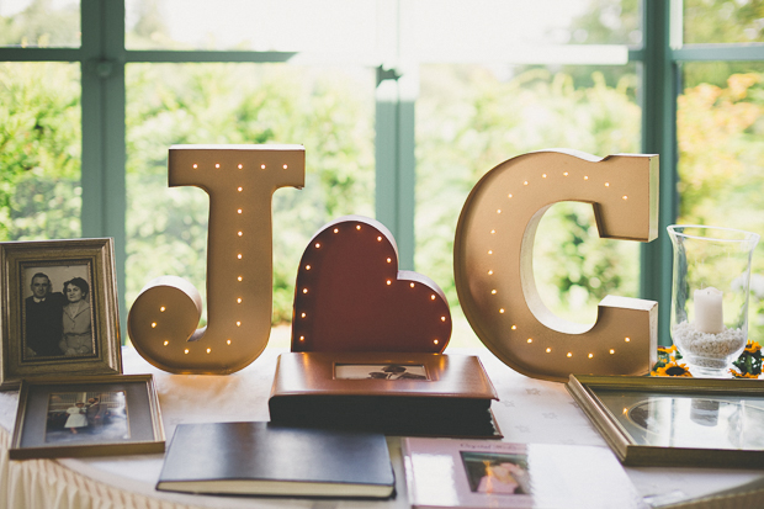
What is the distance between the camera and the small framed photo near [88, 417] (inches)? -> It's 53.3 inches away.
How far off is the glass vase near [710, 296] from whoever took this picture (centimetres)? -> Its depth is about 148.1 centimetres.
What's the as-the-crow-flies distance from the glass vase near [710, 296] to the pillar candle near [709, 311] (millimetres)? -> The distance is about 24 millimetres.
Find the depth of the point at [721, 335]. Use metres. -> The point at [721, 335] sits about 1.489 metres away.
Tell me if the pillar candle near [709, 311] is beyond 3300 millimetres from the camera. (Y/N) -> N
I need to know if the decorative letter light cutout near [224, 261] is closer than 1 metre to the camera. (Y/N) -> N
